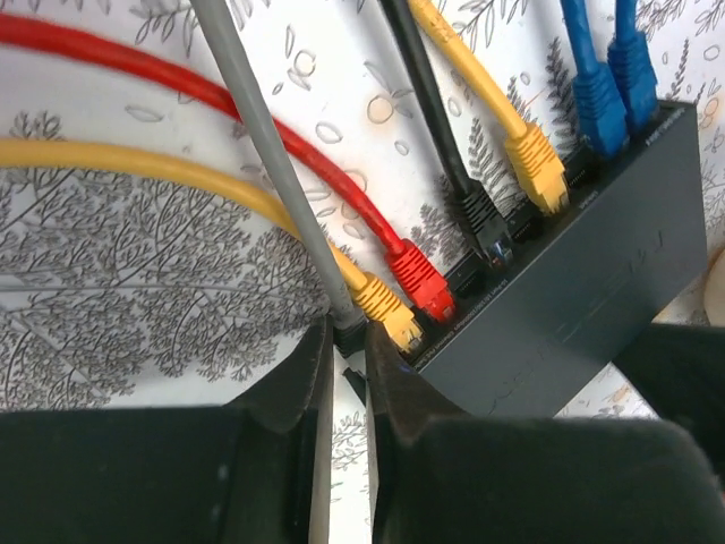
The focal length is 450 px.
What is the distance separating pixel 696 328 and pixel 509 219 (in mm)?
114

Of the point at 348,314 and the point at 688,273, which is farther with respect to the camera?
the point at 688,273

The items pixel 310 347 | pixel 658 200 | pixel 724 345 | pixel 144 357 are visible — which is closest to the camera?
pixel 310 347

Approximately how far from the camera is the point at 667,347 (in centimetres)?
20.8

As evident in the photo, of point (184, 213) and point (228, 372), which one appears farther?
point (228, 372)

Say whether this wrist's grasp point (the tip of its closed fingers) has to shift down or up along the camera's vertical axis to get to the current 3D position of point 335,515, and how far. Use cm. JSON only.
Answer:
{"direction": "down", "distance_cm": 10.1}

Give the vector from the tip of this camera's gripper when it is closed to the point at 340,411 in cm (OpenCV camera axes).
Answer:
(-0.4, 3.8, 3.6)

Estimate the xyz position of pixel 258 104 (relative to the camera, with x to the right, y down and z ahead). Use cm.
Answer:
(-2.2, -4.0, 10.3)

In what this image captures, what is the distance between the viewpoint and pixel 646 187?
0.16m

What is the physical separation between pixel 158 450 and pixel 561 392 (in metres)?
0.21

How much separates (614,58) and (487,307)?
93mm

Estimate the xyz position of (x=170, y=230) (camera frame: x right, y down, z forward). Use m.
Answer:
(-0.050, -0.012, 0.121)

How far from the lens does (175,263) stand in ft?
0.41

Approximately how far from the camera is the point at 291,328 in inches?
6.04

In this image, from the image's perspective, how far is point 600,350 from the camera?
0.20 metres

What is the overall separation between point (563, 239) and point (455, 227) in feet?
0.12

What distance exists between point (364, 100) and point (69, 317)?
102 millimetres

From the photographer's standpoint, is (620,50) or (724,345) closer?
(620,50)

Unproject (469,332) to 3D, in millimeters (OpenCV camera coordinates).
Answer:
(41, 20, 156)

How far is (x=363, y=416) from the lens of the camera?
19.3cm

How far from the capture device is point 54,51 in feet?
0.30

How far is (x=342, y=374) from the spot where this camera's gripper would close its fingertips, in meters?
0.03

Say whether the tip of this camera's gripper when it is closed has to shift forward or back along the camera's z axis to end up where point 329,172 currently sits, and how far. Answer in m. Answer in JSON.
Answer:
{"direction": "back", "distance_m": 0.022}

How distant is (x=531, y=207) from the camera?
6.51 inches

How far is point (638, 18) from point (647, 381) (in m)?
0.16

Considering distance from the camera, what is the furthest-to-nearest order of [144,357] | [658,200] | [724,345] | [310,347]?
1. [724,345]
2. [658,200]
3. [144,357]
4. [310,347]

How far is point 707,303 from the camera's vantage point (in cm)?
26.9
